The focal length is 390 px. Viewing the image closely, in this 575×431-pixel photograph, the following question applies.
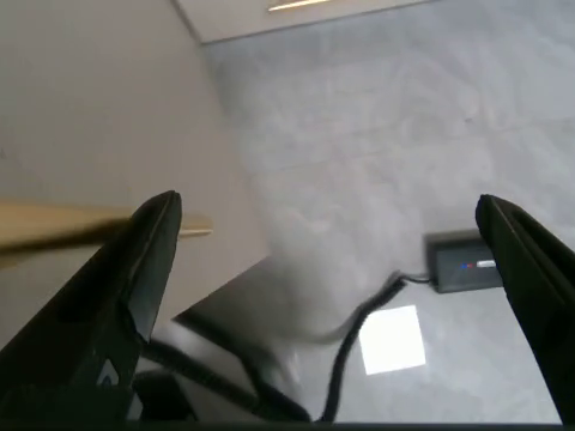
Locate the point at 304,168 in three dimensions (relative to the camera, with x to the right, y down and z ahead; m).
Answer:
(0.034, -0.090, 0.744)

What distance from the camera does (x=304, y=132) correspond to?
0.746 meters

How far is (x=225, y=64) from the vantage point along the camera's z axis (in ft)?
2.486

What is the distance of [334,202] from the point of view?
0.743m

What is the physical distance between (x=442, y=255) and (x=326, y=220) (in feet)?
0.732

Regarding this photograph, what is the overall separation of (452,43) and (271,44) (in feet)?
1.131

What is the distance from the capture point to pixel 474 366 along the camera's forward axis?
2.413 feet

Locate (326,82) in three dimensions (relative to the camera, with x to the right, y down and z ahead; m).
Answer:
(0.075, -0.254, 0.743)

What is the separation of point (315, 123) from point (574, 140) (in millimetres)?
490

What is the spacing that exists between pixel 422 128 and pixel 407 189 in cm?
11.8

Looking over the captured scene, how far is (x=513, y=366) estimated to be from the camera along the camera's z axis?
28.86 inches

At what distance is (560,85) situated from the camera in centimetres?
71.5

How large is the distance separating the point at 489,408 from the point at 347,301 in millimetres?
345

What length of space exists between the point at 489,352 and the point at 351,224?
362 millimetres

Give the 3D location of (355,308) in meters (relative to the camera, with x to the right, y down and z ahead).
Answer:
(0.131, 0.178, 0.748)

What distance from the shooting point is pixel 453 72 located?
729 millimetres

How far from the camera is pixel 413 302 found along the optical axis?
0.739 meters

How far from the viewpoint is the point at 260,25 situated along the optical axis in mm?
651
